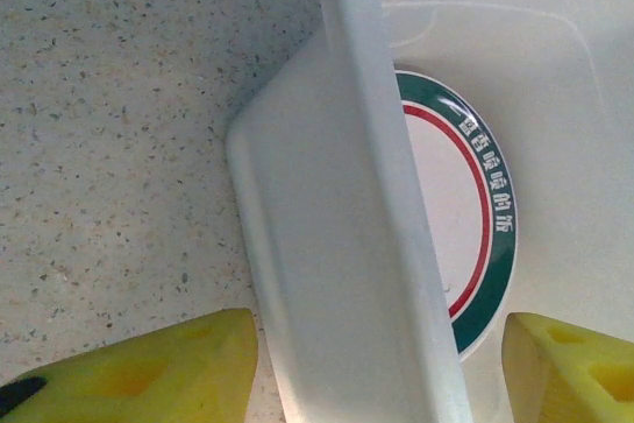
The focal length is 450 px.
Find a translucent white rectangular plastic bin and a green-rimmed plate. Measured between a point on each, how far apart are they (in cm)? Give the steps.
Translucent white rectangular plastic bin: at (547, 19), depth ≈ 25.7 cm
Green-rimmed plate: at (463, 176), depth ≈ 31.7 cm
Gap in the image plane ≈ 9.7 cm
Depth gap = 31.7 - 25.7 = 6.0 cm
Straight-line distance = √(gap in the image plane² + depth gap²) = √(9.7² + 6.0²) = 11.4 cm
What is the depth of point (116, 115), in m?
0.240
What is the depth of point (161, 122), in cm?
25.3
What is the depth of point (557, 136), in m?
0.306
